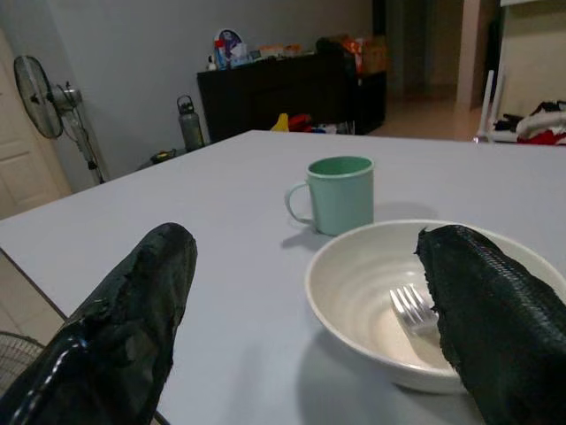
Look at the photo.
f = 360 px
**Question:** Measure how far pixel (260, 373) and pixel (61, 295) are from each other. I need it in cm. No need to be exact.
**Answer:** 26 centimeters

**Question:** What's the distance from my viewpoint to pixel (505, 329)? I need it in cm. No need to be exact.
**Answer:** 7 centimeters

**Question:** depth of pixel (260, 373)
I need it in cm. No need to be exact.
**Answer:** 24 centimeters

